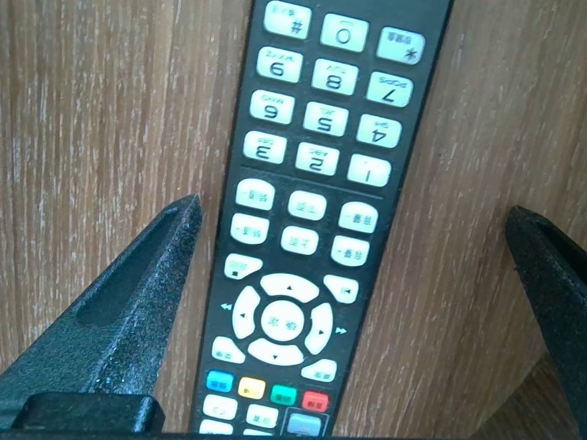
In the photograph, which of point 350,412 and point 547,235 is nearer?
point 547,235

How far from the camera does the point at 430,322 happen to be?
0.449 feet

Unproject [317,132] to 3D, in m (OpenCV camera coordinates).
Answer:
(0.006, -0.023, 0.105)

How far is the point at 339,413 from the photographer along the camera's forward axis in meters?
0.148

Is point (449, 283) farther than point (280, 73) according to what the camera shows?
Yes

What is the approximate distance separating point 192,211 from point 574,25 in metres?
0.126

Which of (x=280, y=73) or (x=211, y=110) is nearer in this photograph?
(x=280, y=73)

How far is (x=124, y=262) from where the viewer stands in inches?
3.54

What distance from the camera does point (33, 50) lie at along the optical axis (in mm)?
129

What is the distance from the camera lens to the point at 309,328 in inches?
4.74

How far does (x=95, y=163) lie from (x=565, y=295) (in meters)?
0.141

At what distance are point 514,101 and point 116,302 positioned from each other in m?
0.122

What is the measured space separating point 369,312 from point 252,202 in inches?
2.34

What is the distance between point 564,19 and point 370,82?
6.7 cm

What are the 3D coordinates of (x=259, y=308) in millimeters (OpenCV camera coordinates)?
(-10, 27, 121)

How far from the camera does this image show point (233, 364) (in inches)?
5.01

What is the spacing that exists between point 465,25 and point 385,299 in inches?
3.57

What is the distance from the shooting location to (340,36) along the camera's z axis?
0.319 ft

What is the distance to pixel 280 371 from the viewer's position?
0.414 feet

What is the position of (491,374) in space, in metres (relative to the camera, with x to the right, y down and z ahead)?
(0.073, 0.058, 0.140)

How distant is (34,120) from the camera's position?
0.441ft
